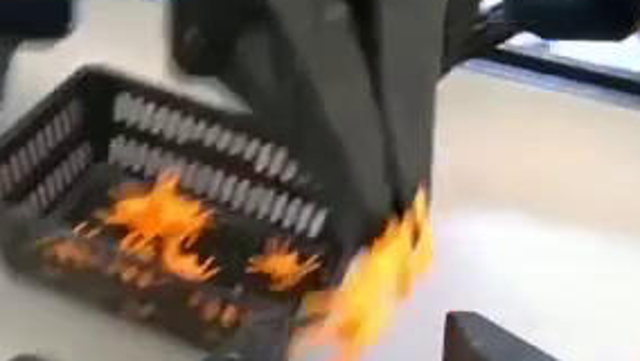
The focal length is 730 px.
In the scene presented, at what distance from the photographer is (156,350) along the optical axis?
0.299 m

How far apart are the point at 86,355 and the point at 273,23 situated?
20.2 centimetres

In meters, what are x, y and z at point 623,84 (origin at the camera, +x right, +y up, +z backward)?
(0.223, 0.070, -0.555)

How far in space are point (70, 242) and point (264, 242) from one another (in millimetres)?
103

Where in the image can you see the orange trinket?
(372, 283)

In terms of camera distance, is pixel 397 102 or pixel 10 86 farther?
pixel 10 86

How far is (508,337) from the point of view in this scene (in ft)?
0.306

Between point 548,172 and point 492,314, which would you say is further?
point 548,172

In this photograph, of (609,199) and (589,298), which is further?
(609,199)

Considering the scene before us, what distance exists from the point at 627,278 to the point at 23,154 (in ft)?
1.054

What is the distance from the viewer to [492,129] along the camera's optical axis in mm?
495

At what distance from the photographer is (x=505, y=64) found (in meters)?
0.548

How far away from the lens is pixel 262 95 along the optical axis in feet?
0.496

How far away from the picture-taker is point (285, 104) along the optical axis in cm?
14.2

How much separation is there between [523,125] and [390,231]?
399 millimetres

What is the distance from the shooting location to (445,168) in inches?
17.71

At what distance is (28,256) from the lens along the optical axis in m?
0.294

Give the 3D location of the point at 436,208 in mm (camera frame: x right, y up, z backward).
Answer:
(65, -16, -419)
